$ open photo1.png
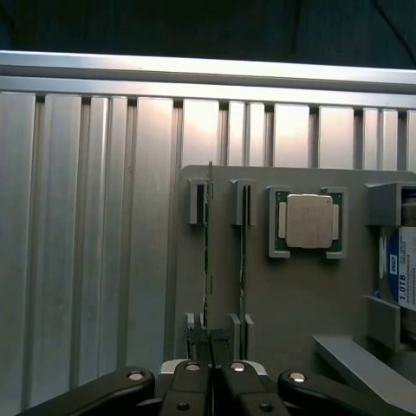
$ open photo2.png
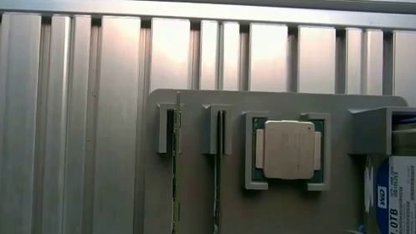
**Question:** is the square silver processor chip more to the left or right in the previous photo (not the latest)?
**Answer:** right

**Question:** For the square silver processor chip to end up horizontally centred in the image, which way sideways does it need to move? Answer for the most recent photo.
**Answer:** left

